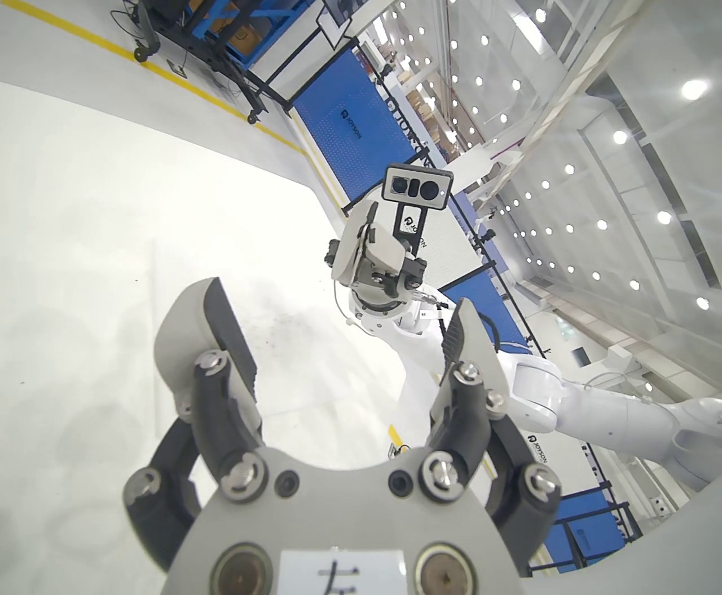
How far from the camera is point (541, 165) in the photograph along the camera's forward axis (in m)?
5.079

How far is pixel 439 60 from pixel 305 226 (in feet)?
23.038

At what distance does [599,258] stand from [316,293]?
6757 mm

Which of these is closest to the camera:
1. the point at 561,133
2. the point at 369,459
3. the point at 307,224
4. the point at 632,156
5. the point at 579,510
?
the point at 369,459

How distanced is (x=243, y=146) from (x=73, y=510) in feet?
7.545

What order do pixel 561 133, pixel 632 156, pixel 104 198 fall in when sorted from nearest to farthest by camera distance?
pixel 104 198 → pixel 632 156 → pixel 561 133

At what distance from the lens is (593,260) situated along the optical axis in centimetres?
520.4

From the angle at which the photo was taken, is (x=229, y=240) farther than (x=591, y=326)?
No

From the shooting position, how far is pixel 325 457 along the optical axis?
35.5 cm

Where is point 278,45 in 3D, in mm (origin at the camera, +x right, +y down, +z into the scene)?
(-714, -2490, 2515)

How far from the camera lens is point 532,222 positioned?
234.40 inches

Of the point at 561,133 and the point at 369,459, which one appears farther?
the point at 561,133

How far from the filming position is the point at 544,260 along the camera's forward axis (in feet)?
19.950

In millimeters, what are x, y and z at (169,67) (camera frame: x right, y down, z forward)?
(-1171, -1486, 1614)

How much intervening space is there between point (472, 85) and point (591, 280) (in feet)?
15.659

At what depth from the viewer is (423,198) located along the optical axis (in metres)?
0.267

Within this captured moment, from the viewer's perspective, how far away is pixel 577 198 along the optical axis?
15.497 feet

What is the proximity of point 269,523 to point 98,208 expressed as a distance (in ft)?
1.058

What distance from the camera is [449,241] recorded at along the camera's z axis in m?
2.945

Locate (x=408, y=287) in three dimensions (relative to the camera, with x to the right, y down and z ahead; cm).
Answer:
(5.0, -0.9, 23.4)

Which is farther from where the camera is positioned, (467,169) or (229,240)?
(467,169)

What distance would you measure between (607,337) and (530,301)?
151.3 centimetres

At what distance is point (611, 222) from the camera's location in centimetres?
435.6
